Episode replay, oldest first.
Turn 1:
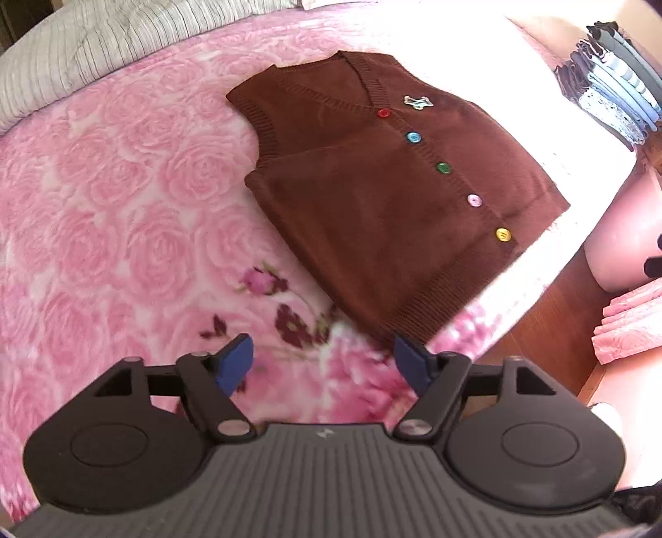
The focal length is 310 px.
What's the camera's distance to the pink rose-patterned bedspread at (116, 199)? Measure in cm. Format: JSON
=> {"value_cm": 31.2}
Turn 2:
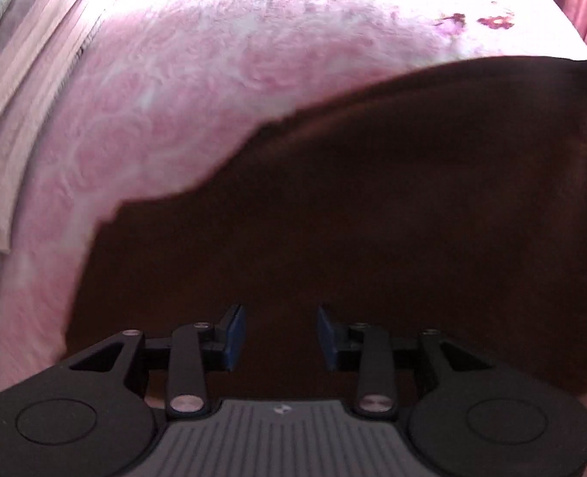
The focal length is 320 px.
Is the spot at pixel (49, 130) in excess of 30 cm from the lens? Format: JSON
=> {"value": true}
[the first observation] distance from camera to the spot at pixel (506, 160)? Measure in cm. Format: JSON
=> {"value_cm": 43.1}
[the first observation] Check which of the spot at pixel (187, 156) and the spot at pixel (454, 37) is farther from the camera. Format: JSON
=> {"value": "spot at pixel (454, 37)"}
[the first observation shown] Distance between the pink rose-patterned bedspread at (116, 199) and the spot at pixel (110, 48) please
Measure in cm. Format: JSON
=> {"value_cm": 40.6}
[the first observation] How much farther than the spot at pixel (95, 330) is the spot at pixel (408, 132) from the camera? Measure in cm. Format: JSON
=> {"value_cm": 17.8}
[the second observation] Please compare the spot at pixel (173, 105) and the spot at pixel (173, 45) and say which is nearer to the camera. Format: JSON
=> {"value": "spot at pixel (173, 105)"}
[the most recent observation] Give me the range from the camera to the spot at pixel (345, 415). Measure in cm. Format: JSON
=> {"value_cm": 5.8}
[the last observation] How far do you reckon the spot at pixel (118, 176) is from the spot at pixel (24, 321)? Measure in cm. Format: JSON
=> {"value_cm": 26.1}
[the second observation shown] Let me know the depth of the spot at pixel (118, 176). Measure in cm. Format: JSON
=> {"value_cm": 34.6}
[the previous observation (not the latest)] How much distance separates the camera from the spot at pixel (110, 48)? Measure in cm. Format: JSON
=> {"value_cm": 38.5}
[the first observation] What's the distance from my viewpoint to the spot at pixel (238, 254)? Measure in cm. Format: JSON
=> {"value_cm": 32.6}
